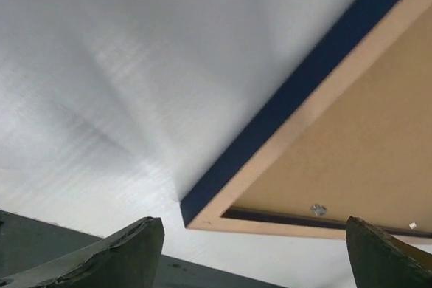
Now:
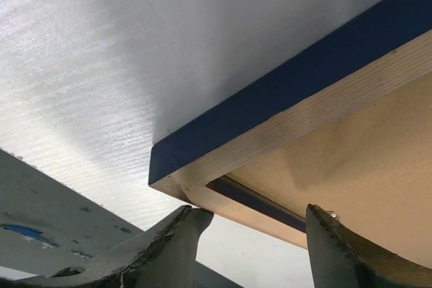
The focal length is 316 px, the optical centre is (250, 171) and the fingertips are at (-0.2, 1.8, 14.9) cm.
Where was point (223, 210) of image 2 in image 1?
[235, 226]
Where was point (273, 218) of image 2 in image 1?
[276, 223]
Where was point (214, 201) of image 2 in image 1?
[230, 225]
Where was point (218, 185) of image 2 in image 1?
[230, 214]
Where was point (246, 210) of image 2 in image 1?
[253, 223]
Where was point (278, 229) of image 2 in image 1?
[282, 229]
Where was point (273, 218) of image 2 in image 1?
[276, 222]
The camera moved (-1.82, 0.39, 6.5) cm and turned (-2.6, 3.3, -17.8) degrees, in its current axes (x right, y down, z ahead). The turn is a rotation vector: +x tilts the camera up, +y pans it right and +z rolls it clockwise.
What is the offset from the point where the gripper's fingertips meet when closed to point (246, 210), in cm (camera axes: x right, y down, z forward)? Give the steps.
Same point in image 1: (253, 223)
Lens distortion: small
With the camera's turn undone = (253, 223) rotated by (2.6, -3.3, 17.8) degrees = (221, 204)
Shift in x = 221 − 246 = -25 px
Pixels from centre = 221 − 250 = -29 px
Depth = (focal length × move right − pixels from centre × move ahead) / shift = (316 × (-1.82) − (-29) × 6.5) / (-25) = (-575.12 − (-188.5)) / (-25) = -386.62 / (-25) = 15.5 cm
Right of the camera = (x − centre x) × depth / focal length = (246 − 250) × 15.5 / 316 = -0.2 cm
Down from the camera = (y − centre y) × depth / focal length = (210 − 171) × 15.5 / 316 = 1.9 cm
Offset = (right, down, depth) − fingertips = (-0.2, 1.9, 15.5) − (-0.2, 1.8, 14.9) = (0.0, 0.1, 0.6) cm
If I closed now, would that point be between the fingertips? yes
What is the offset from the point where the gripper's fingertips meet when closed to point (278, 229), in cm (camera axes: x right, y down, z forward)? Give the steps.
Same point in image 1: (282, 229)
Lens distortion: small
With the camera's turn undone = (282, 229) rotated by (2.6, -3.3, 17.8) degrees = (247, 219)
Shift in x = 247 − 278 = -31 px
Pixels from centre = 247 − 250 = -3 px
Depth = (focal length × move right − pixels from centre × move ahead) / shift = (316 × (-1.82) − (-3) × 6.5) / (-31) = (-575.12 − (-19.5)) / (-31) = -555.62 / (-31) = 17.9 cm
Right of the camera = (x − centre x) × depth / focal length = (278 − 250) × 17.9 / 316 = 1.6 cm
Down from the camera = (y − centre y) × depth / focal length = (229 − 171) × 17.9 / 316 = 3.3 cm
Offset = (right, down, depth) − fingertips = (1.6, 3.3, 17.9) − (-0.2, 1.8, 14.9) = (1.8, 1.5, 3.0) cm
If I closed now, would that point be between the fingertips? no
